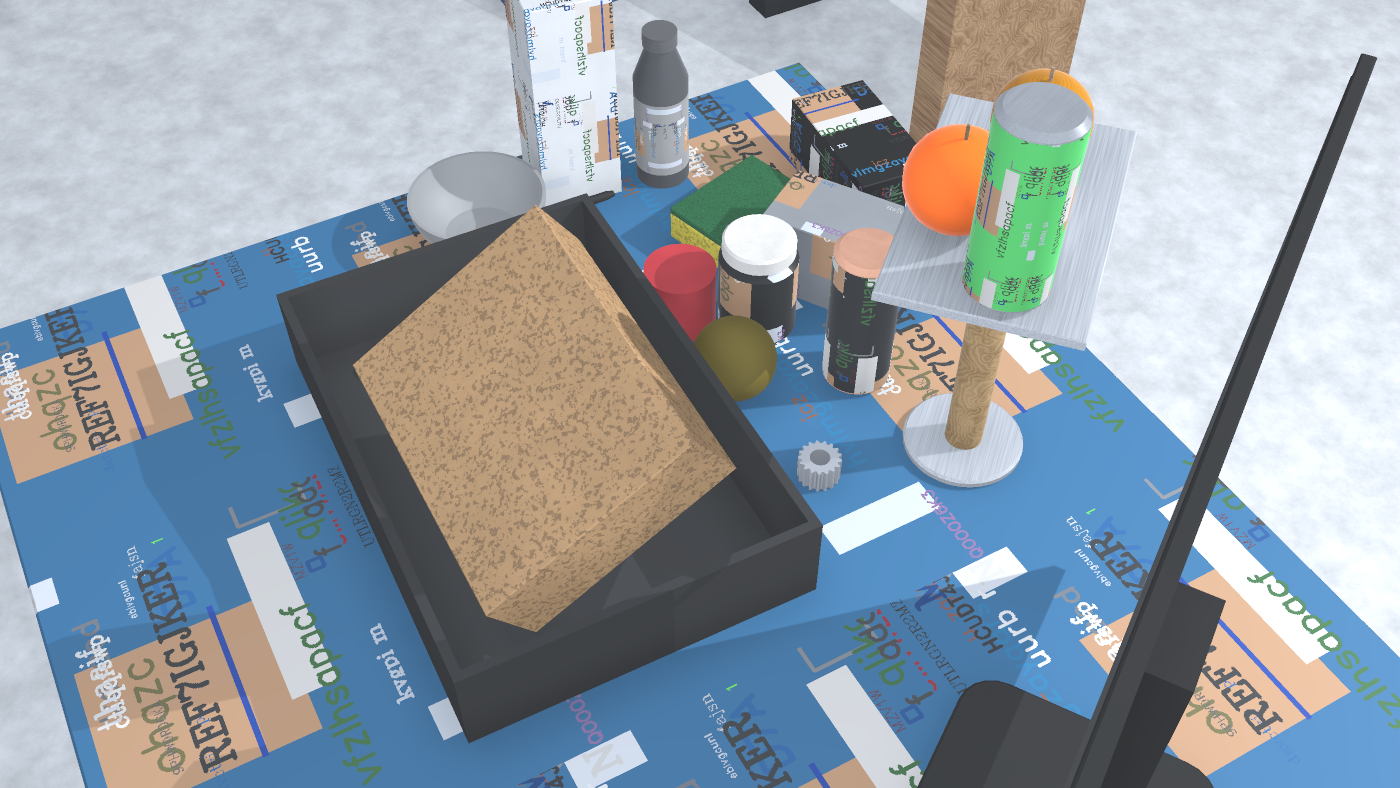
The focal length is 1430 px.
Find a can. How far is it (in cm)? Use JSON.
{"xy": [858, 316], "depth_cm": 106.0}
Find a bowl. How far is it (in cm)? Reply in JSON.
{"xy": [472, 193], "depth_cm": 126.9}
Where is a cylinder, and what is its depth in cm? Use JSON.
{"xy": [685, 284], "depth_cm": 113.2}
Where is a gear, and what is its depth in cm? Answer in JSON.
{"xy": [819, 466], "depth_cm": 105.4}
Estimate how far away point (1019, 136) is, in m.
0.760
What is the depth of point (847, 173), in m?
1.211
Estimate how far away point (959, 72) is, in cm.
248.8
